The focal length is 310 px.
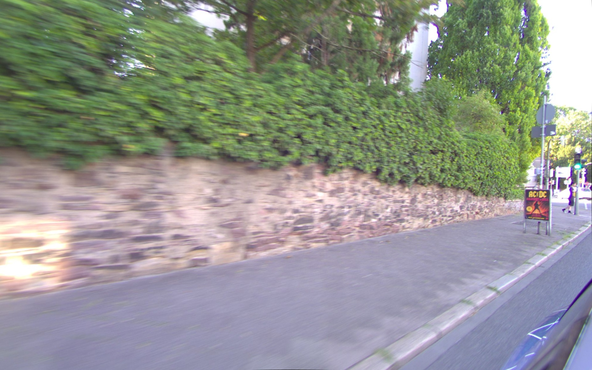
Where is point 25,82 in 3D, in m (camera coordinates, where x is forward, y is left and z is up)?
(3.07, 2.67, 0.95)

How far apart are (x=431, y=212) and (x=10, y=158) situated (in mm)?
9302

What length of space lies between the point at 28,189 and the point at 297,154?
11.9 feet

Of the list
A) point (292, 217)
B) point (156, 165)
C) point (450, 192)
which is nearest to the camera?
point (156, 165)

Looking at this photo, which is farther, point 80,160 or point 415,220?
point 415,220

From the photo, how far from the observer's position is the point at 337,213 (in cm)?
645

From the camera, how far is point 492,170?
36.5 feet

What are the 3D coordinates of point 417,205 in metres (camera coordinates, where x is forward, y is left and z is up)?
(8.46, -3.47, -0.64)

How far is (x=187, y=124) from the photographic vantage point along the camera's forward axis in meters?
4.26

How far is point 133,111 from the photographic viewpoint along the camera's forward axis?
3.64m

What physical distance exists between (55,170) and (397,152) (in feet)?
21.0

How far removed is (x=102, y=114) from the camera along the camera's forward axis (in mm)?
3462

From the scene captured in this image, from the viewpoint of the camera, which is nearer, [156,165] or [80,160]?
[80,160]

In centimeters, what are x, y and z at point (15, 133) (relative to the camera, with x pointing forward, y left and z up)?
(299, 270, 45)

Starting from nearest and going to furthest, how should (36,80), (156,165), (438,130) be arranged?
1. (36,80)
2. (156,165)
3. (438,130)

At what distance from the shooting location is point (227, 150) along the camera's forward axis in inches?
179

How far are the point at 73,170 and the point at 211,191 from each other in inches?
67.6

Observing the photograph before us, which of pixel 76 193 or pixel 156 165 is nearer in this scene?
pixel 76 193

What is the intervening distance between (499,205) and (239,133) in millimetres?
12345

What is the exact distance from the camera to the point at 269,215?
5.30 metres

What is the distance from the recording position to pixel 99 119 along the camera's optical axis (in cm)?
338

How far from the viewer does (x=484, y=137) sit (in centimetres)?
1060

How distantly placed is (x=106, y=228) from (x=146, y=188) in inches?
25.4
